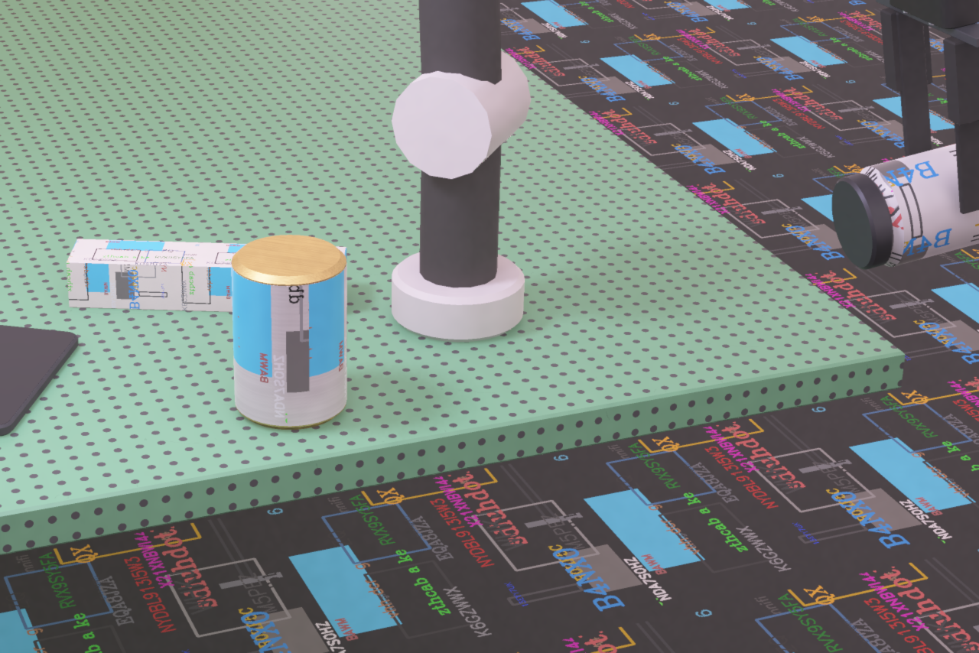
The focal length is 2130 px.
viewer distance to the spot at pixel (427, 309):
150 cm
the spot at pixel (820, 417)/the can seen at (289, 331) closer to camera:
the can seen at (289, 331)
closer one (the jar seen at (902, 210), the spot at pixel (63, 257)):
the jar seen at (902, 210)
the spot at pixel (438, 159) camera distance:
146 cm
